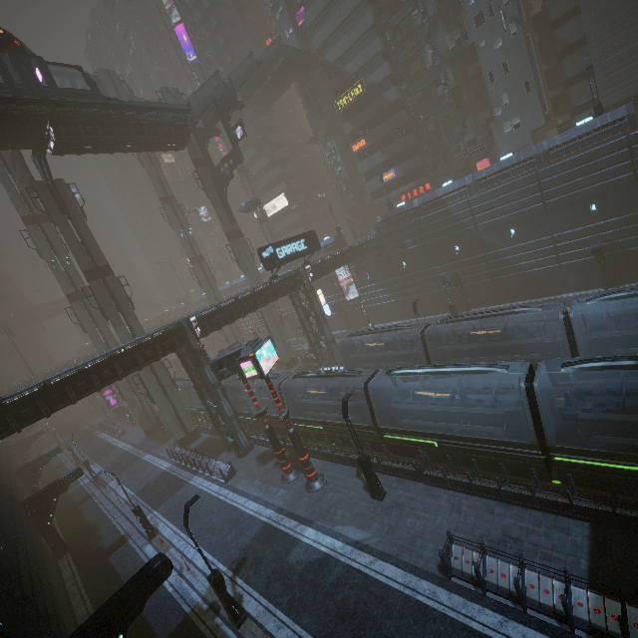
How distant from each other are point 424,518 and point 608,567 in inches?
247

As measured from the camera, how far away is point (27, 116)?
2256 centimetres

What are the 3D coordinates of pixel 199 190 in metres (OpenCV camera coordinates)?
(-29.85, -32.10, 79.94)

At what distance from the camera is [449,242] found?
3588 centimetres

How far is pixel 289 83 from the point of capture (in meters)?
49.4

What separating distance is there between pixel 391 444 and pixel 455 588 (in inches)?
306

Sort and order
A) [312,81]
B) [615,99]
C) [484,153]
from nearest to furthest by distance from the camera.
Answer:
[615,99] → [484,153] → [312,81]

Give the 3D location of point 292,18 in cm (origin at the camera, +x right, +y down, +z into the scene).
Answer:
(-397, -4514, 4791)

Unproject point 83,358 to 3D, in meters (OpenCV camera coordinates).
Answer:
(-46.88, 7.83, 63.44)

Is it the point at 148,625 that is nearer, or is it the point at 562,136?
the point at 148,625

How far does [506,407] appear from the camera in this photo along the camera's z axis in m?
14.4

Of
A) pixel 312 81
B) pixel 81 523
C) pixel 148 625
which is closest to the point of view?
pixel 148 625

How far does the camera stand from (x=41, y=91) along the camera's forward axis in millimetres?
22906

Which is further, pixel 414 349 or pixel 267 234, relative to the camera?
pixel 267 234

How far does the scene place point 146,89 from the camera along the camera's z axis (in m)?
77.1

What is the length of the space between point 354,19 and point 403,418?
164 feet

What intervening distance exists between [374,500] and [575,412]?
10067mm

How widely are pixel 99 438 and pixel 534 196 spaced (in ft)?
208

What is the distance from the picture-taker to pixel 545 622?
966 cm

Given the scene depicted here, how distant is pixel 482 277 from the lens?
34.9 m

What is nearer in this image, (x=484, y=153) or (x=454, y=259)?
(x=454, y=259)

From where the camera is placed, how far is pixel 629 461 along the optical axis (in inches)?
451

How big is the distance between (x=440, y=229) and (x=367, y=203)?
20.7 m
